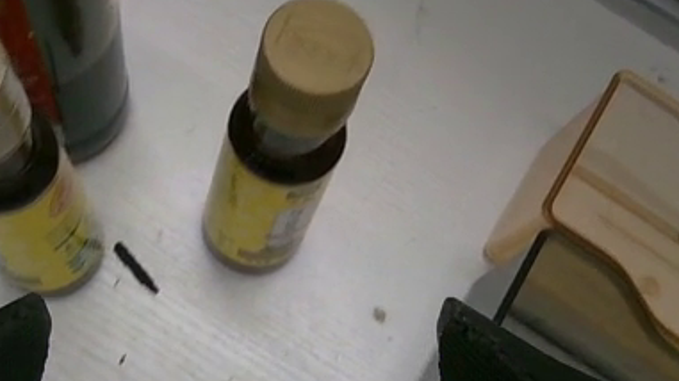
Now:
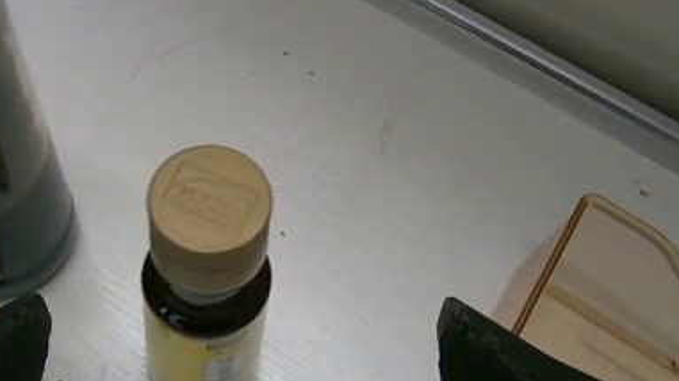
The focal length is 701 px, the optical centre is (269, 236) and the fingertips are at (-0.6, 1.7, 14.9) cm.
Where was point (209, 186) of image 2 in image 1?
[318, 34]
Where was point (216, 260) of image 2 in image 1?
[320, 103]
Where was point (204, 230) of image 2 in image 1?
[313, 73]
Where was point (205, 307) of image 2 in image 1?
[289, 156]
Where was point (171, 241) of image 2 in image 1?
[283, 81]
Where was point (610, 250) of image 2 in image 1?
[636, 128]
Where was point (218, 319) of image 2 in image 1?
[298, 169]
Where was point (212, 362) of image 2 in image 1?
[285, 213]
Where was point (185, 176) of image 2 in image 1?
[295, 24]
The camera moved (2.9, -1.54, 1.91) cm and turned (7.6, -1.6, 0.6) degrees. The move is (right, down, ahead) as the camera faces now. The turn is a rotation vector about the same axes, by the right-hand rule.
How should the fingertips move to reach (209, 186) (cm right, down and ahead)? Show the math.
Match in image 1: (318, 34)
Lens distortion: small
With the camera's turn undone = (318, 34) rotated by (-7.6, 1.6, -0.6) degrees = (334, 131)
Parallax in x = 334 - 209 = 125 px
Pixels from centre = 334 - 269 = 65 px
Depth = (focal length * move right - pixels from centre * move ahead) / parallax = (701 * 2.9 - 65 * 1.91) / 125 = (2032.9 - 124.15) / 125 = 1908.75 / 125 = 15.3 cm
Right of the camera = (x - centre x) * depth / focal length = (209 - 269) * 15.3 / 701 = -1.3 cm
Down from the camera = (y - centre y) * depth / focal length = (186 - 236) * 15.3 / 701 = -1.1 cm
Offset = (right, down, depth) - fingertips = (-1.3, -1.1, 15.3) - (-0.6, 1.7, 14.9) = (-0.7, -2.8, 0.4) cm
Would the fingertips close on that exact spot? no
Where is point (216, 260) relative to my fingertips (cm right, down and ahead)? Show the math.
Match in image 1: (320, 103)
Lens distortion: small
With the camera's turn undone = (320, 103) rotated by (-7.6, 1.6, -0.6) degrees = (338, 197)
Parallax in x = 338 - 216 = 122 px
Pixels from centre = 338 - 269 = 69 px
Depth = (focal length * move right - pixels from centre * move ahead) / parallax = (701 * 2.9 - 69 * 1.91) / 122 = (2032.9 - 131.79) / 122 = 1901.11 / 122 = 15.6 cm
Right of the camera = (x - centre x) * depth / focal length = (216 - 269) * 15.6 / 701 = -1.2 cm
Down from the camera = (y - centre y) * depth / focal length = (260 - 236) * 15.6 / 701 = 0.5 cm
Offset = (right, down, depth) - fingertips = (-1.2, 0.5, 15.6) - (-0.6, 1.7, 14.9) = (-0.6, -1.2, 0.7) cm
Would the fingertips close on that exact spot? maybe
